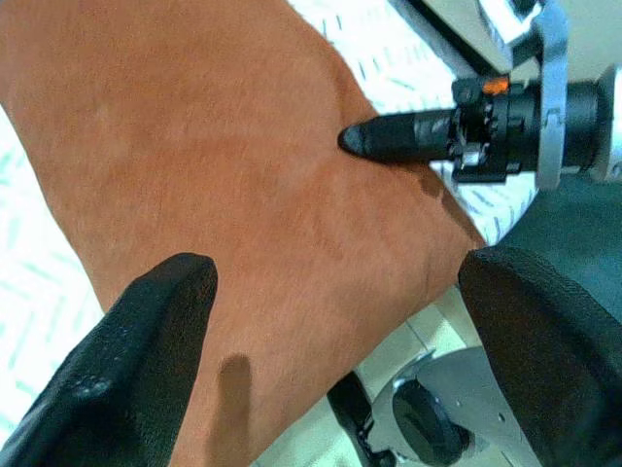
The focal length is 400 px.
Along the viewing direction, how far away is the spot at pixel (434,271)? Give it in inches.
The camera is 10.6in from the spot at pixel (434,271).
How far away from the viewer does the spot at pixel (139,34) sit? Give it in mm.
It's 276mm away.
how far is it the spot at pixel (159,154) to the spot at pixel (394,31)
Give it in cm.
Estimated: 29.3cm.
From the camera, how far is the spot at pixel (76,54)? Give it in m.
It's about 0.268m away.
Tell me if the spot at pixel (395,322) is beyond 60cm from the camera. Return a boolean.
False
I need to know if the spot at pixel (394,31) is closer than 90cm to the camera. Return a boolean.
True
